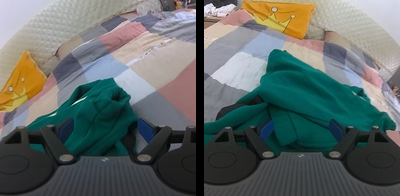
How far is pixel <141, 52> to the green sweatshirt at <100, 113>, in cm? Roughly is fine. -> It's about 43 cm.
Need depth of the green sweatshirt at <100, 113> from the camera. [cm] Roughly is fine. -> About 24 cm.
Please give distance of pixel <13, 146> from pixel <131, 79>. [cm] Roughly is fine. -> Around 41 cm.
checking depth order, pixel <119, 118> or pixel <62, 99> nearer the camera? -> pixel <119, 118>
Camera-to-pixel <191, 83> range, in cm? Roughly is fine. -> The depth is 27 cm.
